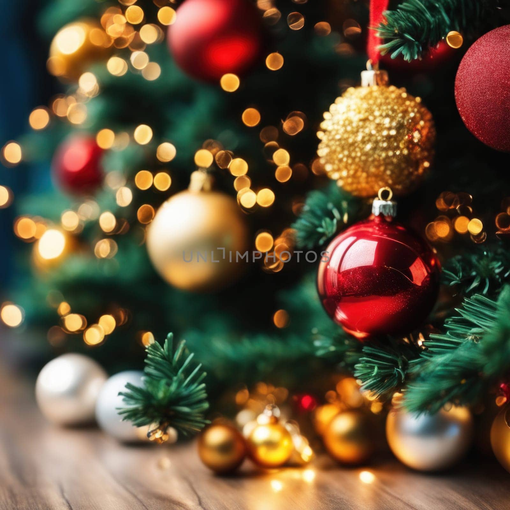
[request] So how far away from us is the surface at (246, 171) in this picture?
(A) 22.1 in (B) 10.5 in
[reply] (A)
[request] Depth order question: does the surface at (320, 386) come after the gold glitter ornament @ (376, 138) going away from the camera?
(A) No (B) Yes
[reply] (B)
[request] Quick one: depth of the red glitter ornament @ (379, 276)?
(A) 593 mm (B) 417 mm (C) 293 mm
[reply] (B)
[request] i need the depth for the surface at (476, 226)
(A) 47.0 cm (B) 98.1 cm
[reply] (A)
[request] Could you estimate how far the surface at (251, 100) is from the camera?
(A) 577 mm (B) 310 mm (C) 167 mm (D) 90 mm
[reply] (A)
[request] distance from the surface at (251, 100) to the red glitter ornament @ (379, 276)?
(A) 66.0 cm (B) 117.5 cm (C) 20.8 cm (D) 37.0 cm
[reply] (C)
